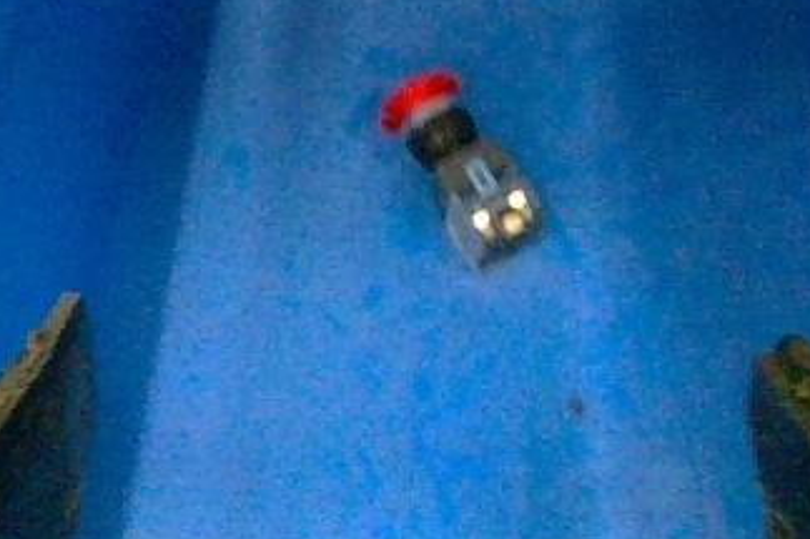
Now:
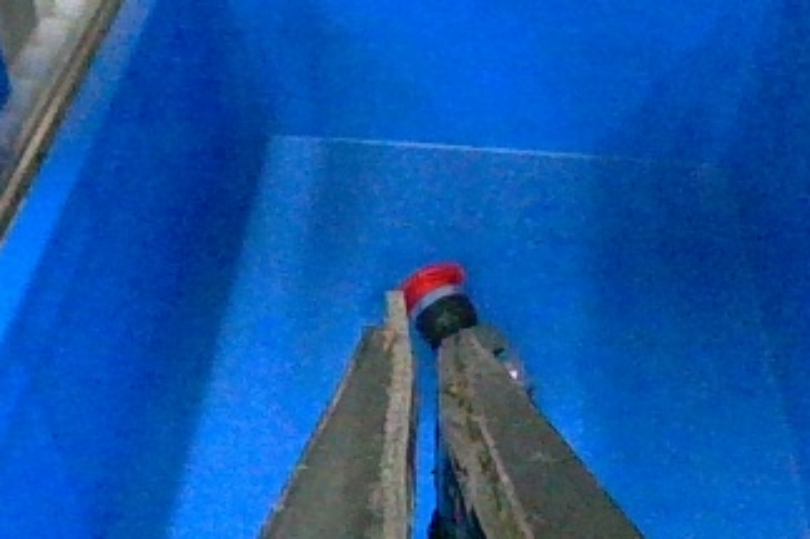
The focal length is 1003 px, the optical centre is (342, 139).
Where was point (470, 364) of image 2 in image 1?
on the gripper
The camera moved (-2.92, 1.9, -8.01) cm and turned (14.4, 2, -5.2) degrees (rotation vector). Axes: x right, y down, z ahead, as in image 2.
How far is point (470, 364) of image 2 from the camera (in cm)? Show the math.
In image 1: it moves with the camera, so can't triangulate
Depth by eye ≈ 9.2 cm
